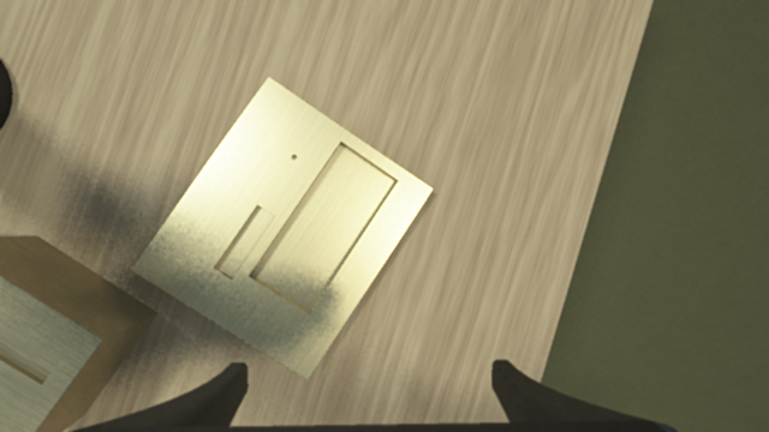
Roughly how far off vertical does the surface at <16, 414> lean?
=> 90 degrees
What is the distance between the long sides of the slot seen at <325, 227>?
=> 0.05 meters
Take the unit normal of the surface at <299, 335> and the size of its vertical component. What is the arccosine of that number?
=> 0 degrees
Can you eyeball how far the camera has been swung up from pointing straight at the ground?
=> 7 degrees
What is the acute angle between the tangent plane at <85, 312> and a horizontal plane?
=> 90 degrees
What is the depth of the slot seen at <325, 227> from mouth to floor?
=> 0.01 meters
